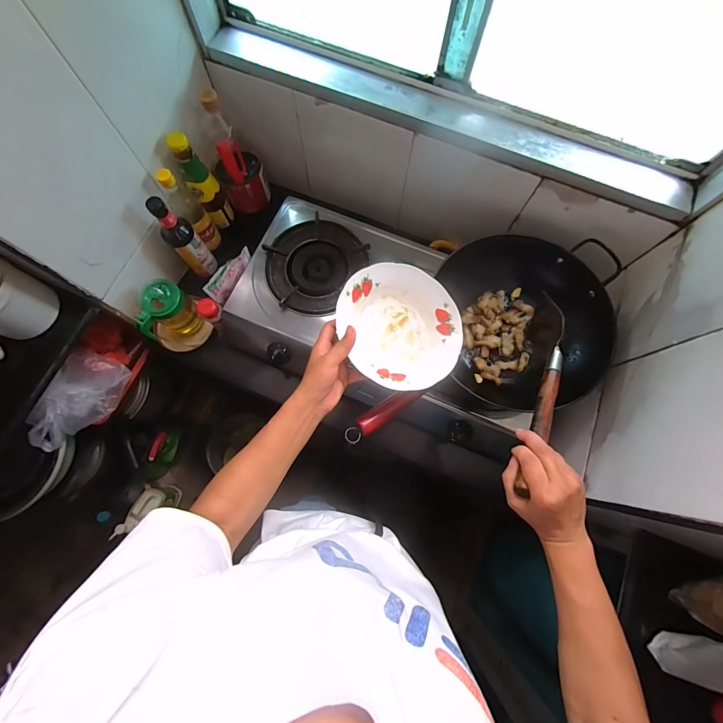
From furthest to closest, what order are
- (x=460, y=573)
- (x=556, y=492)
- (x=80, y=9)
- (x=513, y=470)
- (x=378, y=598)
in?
(x=460, y=573)
(x=80, y=9)
(x=513, y=470)
(x=556, y=492)
(x=378, y=598)

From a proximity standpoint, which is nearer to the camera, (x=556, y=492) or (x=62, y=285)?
(x=556, y=492)

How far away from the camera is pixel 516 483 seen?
1.396 ft

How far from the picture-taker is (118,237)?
2.302 feet

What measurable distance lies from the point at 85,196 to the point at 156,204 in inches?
4.32

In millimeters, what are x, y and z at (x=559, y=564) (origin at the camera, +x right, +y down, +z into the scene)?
(230, 236, 406)

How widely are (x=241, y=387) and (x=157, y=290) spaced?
0.672m

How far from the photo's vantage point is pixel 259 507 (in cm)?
45.6

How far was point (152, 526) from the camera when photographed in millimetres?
358

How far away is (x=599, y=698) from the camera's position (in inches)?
13.39

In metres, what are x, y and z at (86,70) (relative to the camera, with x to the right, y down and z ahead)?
(-0.417, -0.441, 0.531)

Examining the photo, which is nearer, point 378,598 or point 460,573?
point 378,598

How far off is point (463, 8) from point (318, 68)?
28.6 centimetres

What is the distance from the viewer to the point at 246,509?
436 mm

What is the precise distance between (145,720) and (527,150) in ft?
2.701

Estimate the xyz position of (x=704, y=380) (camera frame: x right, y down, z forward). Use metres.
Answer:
(0.463, 0.026, 0.472)

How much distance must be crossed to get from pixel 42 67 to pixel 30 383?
546mm

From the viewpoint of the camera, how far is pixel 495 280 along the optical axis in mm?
740

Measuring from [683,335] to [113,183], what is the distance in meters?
1.005

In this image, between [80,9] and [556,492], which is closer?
[556,492]

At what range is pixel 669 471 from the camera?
491mm

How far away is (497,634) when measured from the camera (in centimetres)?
115.4

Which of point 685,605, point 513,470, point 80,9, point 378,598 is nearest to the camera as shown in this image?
point 378,598
